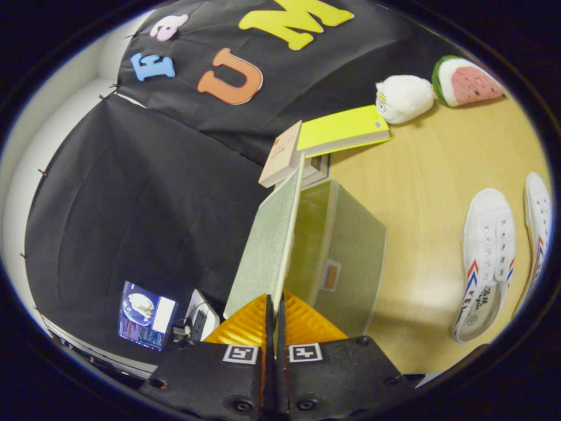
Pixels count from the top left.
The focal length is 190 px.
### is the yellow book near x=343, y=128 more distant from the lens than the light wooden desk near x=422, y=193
Yep.

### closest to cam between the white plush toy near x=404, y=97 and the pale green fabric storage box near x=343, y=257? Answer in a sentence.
In the comparison between the white plush toy near x=404, y=97 and the pale green fabric storage box near x=343, y=257, the closer to the camera is the pale green fabric storage box.

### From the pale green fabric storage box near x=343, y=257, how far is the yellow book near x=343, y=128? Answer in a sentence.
distance from the pale green fabric storage box near x=343, y=257 to the yellow book near x=343, y=128 is roughly 15.8 in

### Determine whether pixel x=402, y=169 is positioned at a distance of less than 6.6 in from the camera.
Nope.

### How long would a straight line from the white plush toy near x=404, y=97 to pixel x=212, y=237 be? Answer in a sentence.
As the crow flies, the white plush toy near x=404, y=97 to pixel x=212, y=237 is 41.8 in.

